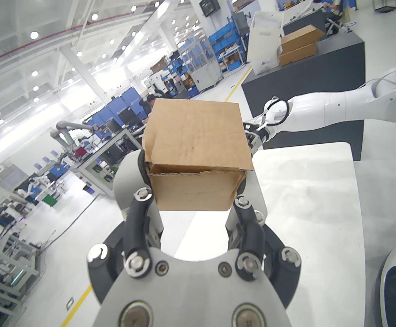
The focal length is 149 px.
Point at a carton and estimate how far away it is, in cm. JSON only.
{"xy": [198, 155], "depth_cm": 10.4}
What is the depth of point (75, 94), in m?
6.56
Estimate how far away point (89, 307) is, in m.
1.41
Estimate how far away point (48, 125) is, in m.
6.11
